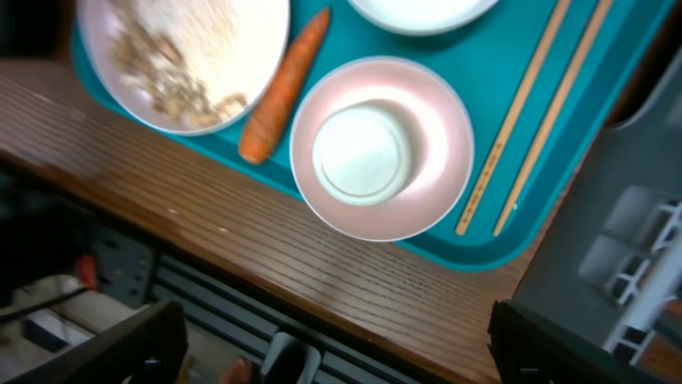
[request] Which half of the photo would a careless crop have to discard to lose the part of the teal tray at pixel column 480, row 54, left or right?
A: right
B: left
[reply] A
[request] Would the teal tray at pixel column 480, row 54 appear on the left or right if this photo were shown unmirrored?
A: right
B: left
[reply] A
